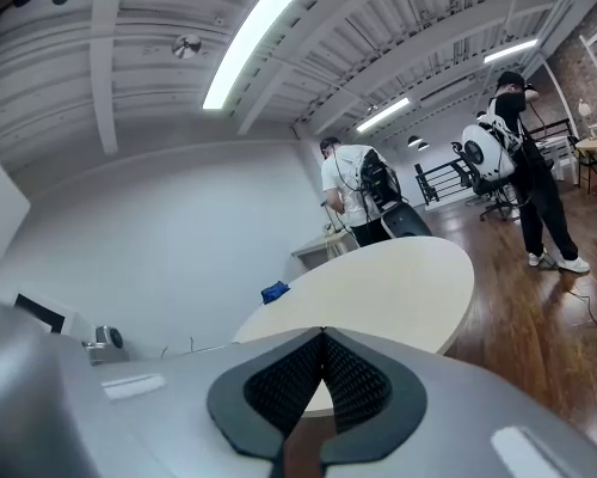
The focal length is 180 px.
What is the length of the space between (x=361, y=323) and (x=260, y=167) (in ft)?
8.458

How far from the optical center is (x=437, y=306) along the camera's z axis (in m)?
0.306

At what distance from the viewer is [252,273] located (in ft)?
7.069

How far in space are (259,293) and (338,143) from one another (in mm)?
1815

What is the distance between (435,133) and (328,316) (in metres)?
4.815

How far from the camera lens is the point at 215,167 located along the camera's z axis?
2.138 meters

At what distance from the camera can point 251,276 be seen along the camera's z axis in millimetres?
2135

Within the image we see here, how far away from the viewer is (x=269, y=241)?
7.830 ft

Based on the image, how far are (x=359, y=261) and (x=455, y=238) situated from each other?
196.8 centimetres

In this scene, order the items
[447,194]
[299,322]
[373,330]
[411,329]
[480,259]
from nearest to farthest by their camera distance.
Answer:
1. [411,329]
2. [373,330]
3. [299,322]
4. [480,259]
5. [447,194]

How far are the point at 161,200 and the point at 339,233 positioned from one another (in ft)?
6.612

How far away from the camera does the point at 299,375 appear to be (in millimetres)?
82

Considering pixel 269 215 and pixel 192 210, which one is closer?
pixel 192 210

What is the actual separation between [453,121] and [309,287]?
186.64 inches

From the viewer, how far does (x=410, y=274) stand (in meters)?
0.491

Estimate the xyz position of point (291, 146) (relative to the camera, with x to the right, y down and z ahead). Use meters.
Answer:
(-0.149, -1.647, 3.039)

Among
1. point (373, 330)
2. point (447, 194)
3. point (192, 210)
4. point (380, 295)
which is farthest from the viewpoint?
point (447, 194)

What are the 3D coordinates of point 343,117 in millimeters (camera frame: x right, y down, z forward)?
(879, -2607, 3356)

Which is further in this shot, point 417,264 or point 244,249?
point 244,249

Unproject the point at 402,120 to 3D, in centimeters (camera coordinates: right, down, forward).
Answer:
(240.1, -291.2, 341.8)

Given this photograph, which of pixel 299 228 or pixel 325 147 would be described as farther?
pixel 299 228

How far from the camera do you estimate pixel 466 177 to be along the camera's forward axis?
2.291m

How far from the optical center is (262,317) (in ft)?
2.554
